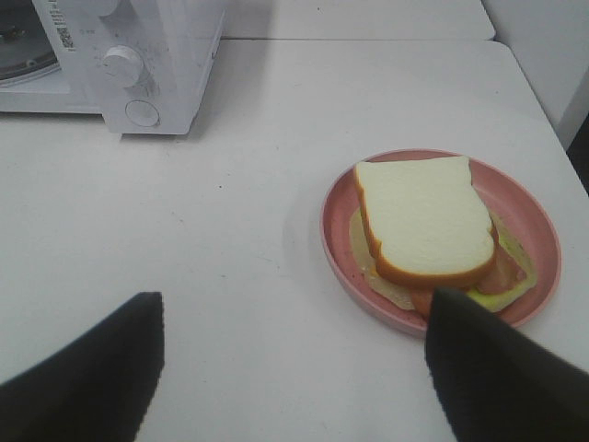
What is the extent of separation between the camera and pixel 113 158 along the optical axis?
0.530 meters

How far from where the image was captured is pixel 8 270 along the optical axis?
428 mm

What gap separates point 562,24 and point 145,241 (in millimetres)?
537

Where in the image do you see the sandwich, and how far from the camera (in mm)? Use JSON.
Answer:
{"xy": [423, 222], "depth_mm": 385}

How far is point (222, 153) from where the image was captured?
0.534m

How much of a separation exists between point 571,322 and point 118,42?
476 millimetres

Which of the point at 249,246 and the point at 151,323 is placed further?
the point at 249,246

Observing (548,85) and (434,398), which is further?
(548,85)

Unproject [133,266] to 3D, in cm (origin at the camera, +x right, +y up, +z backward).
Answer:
(-14.9, -5.8, -42.8)

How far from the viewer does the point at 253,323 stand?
387 millimetres

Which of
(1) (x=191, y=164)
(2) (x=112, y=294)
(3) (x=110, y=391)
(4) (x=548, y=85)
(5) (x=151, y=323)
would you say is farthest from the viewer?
(4) (x=548, y=85)

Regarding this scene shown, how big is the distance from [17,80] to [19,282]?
10.50 inches

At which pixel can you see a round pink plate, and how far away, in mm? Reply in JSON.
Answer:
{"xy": [534, 222], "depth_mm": 427}

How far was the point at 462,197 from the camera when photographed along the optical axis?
401 millimetres

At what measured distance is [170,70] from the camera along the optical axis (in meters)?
0.468

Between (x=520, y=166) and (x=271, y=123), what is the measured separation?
0.957 feet

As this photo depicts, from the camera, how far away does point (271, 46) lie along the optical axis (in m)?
0.700

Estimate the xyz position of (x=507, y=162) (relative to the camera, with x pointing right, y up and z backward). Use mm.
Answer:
(239, 46, -520)

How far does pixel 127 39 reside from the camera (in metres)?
0.442
